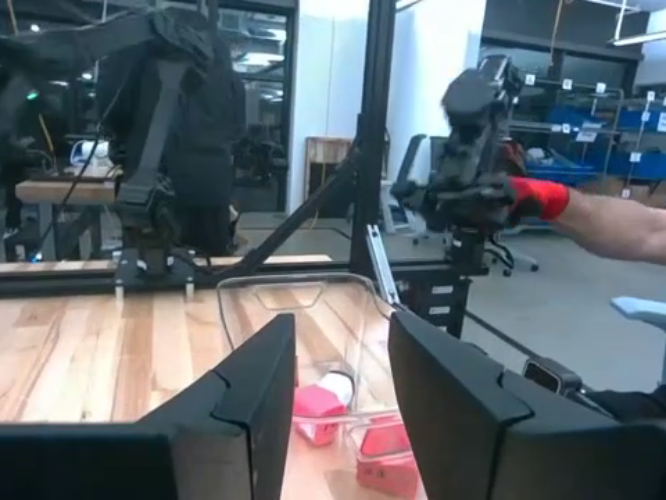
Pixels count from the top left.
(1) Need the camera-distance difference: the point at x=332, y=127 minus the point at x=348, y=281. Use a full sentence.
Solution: Compared with the point at x=348, y=281, the point at x=332, y=127 is farther from the lens by 365.2 cm.
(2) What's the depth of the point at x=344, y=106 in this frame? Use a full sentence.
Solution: As far as I can tell, the point at x=344, y=106 is 447.7 cm from the camera.
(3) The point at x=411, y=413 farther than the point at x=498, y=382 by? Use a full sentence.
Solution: Subtracting the depth of the point at x=498, y=382 from that of the point at x=411, y=413 gives 2.1 cm.
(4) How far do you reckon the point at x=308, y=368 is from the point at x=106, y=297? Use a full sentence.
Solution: The actual distance between the point at x=308, y=368 and the point at x=106, y=297 is close to 36.9 cm.
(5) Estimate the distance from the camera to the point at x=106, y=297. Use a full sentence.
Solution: The point at x=106, y=297 lies at roughly 68.3 cm from the camera.
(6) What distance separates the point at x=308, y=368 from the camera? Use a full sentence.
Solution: Relative to the camera, the point at x=308, y=368 sits at a depth of 52.5 cm.
